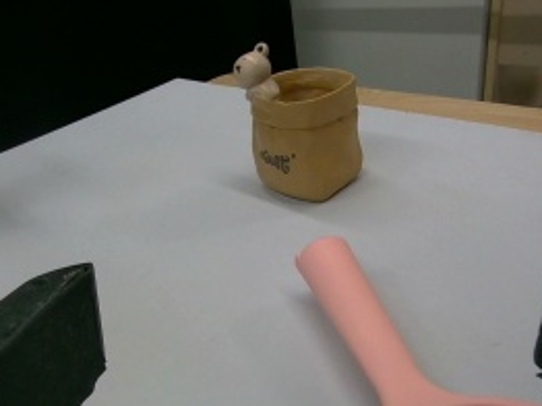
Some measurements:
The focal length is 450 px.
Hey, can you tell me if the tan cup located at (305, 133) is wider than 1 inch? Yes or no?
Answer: Yes
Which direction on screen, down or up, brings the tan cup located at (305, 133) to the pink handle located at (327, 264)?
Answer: Down
